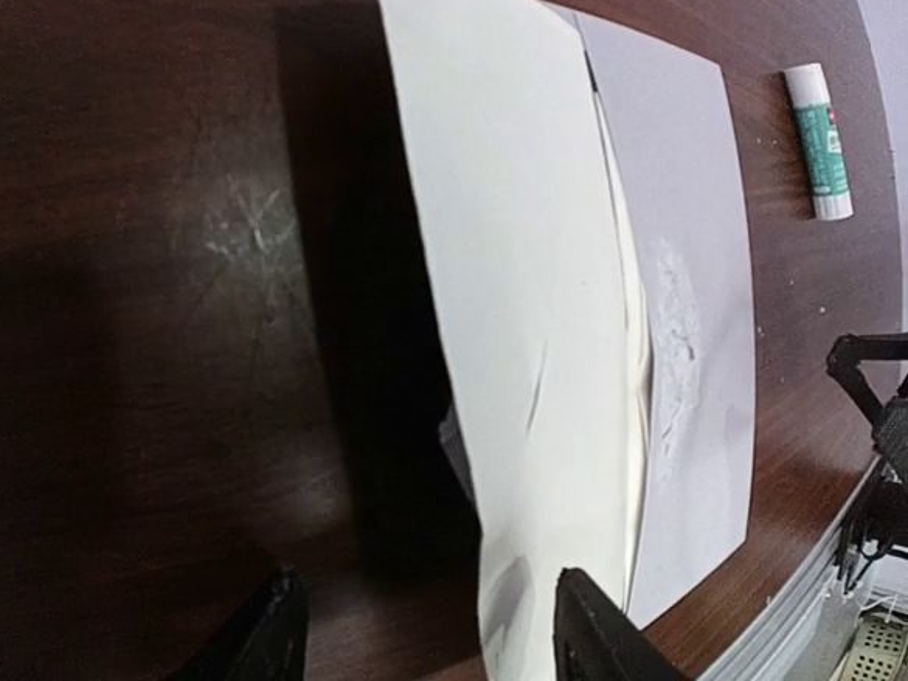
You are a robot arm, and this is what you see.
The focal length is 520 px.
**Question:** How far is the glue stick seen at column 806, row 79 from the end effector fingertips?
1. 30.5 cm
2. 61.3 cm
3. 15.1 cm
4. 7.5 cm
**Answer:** 1

